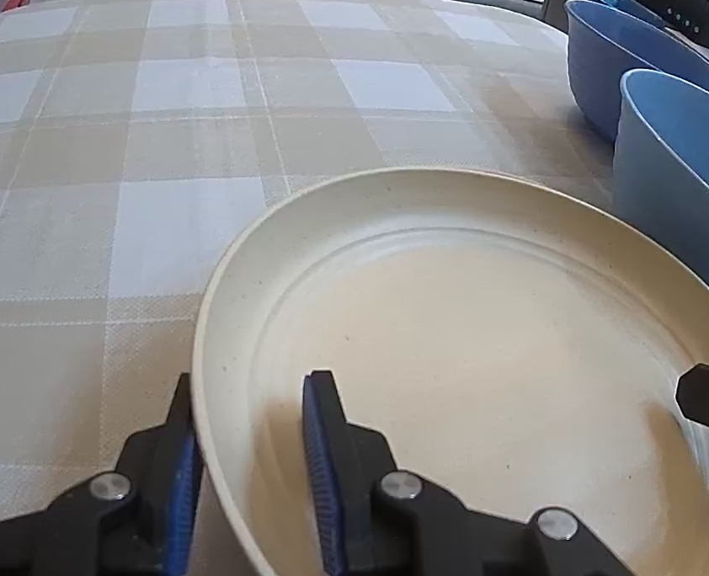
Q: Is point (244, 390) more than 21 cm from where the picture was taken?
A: no
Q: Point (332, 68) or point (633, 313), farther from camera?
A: point (332, 68)
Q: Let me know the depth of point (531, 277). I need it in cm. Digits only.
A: 19.2
